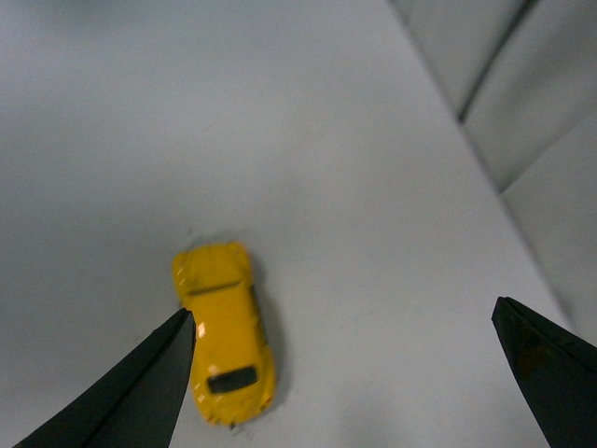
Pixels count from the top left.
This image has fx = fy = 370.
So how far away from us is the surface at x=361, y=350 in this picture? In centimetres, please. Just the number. 24.5
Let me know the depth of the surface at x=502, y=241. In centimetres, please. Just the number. 30.6
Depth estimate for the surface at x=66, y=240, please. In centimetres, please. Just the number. 25.0
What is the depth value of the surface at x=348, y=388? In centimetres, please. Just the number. 23.3
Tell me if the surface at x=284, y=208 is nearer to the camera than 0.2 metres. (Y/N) N
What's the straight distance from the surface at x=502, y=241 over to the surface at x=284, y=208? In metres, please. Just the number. 0.183
